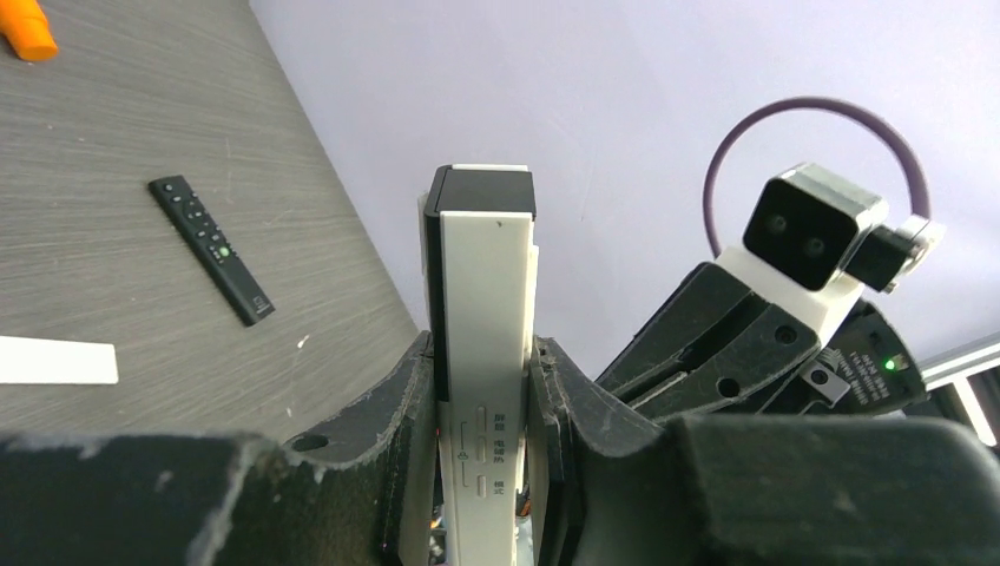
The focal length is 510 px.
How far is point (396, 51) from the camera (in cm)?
80.6
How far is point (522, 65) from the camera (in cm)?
77.7
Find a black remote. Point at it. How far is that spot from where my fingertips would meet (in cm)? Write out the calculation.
Where the fingertips would meet: at (489, 347), depth ≈ 14.9 cm
Black remote: at (171, 191), depth ≈ 45.0 cm
Ahead = object depth - fingertip depth = 45.0 - 14.9 = 30.1 cm
Right of the fingertips ≈ -28.9 cm
Down from the fingertips ≈ -10.1 cm
Total distance = √(ahead² + right² + down²) = √(30.1² + (-28.9)² + (-10.1)²) = 42.9 cm
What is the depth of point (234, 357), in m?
0.45
